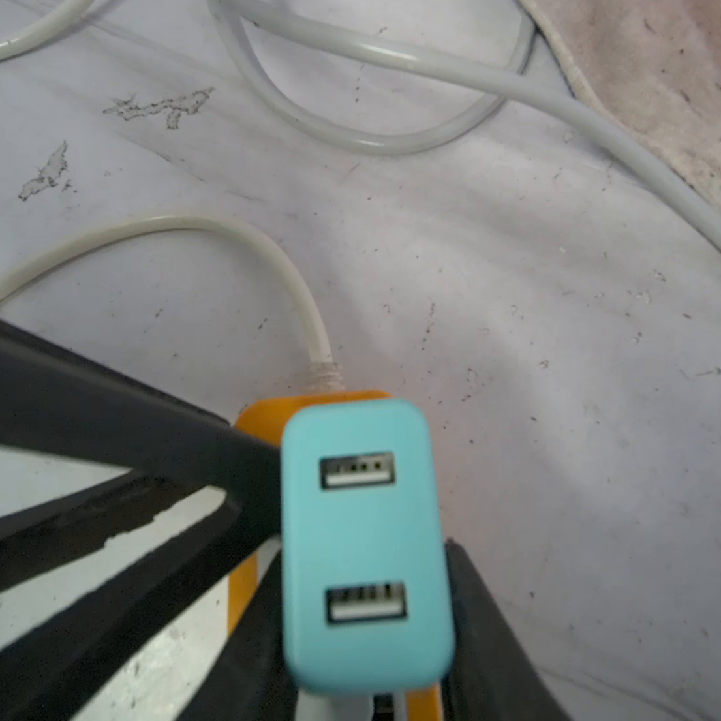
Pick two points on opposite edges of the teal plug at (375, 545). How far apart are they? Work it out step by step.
True span ~ 2.5 cm
Opposite edges: (283, 548), (443, 544)
Span in the image = sqrt((443 - 283)**2 + (548 - 544)**2) = 160 px
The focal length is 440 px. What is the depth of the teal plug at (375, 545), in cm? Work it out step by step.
Depth = focal length * true span / span in the image = 440 * 2.5 / 160 = 6.9 cm
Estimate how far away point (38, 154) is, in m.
0.189
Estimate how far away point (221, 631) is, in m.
0.132
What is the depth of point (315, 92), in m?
0.196
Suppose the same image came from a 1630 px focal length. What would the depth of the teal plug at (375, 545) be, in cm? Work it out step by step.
Depth = focal length * true span / span in the image = 1630 * 2.5 / 160 = 25.5 cm
